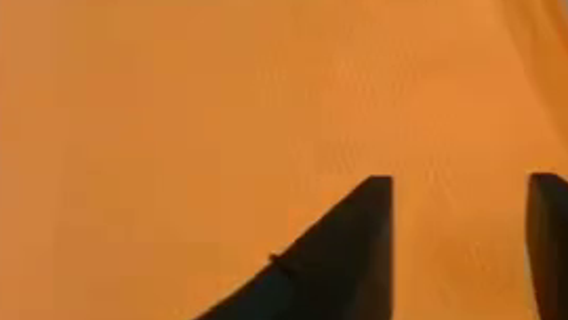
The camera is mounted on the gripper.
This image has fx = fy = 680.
Is it the spot at 194,72 or the spot at 484,253 that's closer to the camera?
=> spot at 484,253
please estimate depth for the spot at 196,72
In cm, please. A rough figure will do. Number only.
=> 19
the depth at the spot at 447,110, in cm? A rough figure will do. Number only.
=> 18
From where this photo was taken, how far away is the spot at 9,213, in cm? A rough figure will do. Number only.
=> 18
Please verify whether the lens is less than 23 cm from the spot at 512,287.
=> Yes.
How far into the scene is the spot at 524,9, counting from the camera, in cm? A rough figure will do. Number only.
=> 19
I'm wondering how far the spot at 196,72 is from the spot at 447,110. In cm, please. A rough figure will do. Number only.
=> 7
